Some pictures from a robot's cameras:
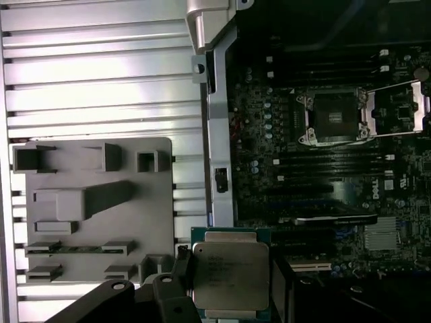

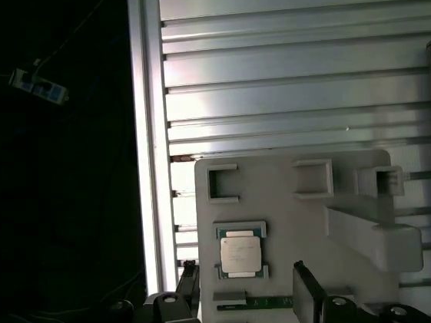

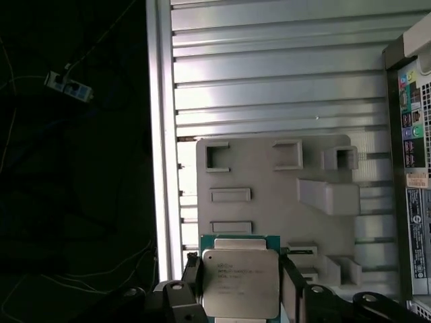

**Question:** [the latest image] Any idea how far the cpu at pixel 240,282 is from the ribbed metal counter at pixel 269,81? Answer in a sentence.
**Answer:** That's roughly 31.2 centimeters.

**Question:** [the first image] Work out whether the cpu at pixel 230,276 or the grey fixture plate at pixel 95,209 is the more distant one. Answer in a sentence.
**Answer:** The grey fixture plate lies farther out.

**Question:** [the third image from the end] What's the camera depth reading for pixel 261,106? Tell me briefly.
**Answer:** Looks like 36.1 centimeters.

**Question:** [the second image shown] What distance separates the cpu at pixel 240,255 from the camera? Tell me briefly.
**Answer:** Close to 32.1 centimeters.

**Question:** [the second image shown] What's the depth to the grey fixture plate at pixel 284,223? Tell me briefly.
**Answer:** Roughly 33.4 centimeters.

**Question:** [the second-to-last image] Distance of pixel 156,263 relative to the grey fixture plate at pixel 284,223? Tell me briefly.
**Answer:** Straight line: 15.2 centimeters.

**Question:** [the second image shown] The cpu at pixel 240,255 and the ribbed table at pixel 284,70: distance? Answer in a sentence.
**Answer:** They're about 21.2 centimeters apart.

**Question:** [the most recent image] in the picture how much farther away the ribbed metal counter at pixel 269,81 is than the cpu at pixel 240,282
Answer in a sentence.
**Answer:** Depth difference is 24.1 centimeters.

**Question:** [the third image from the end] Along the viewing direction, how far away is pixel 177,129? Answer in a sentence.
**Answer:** It's 38.5 centimeters away.

